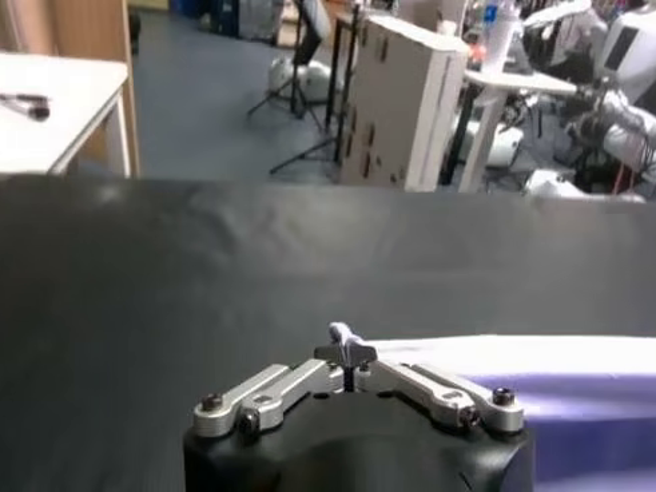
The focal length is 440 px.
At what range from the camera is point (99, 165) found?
82.26 inches

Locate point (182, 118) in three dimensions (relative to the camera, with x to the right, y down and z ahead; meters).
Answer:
(-1.010, -0.882, 3.030)

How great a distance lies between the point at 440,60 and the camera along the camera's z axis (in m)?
1.189

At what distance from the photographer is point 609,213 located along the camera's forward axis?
0.620 meters

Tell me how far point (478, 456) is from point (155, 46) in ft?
18.102

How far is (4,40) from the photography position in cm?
145.7

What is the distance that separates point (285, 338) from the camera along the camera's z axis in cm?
34.6

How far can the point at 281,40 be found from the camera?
215.19 inches

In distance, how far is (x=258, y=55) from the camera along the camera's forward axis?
4964mm

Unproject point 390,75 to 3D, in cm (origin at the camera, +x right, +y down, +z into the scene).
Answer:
(20.7, -56.3, 145.3)

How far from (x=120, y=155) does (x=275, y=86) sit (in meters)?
2.959

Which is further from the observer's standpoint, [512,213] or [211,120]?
[211,120]

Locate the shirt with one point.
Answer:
[595,400]

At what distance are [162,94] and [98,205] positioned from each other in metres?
3.335

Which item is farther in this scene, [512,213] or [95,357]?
[512,213]

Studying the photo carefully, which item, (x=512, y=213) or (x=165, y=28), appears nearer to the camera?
(x=512, y=213)

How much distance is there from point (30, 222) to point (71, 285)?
0.382ft

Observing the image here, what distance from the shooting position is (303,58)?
368.6 centimetres
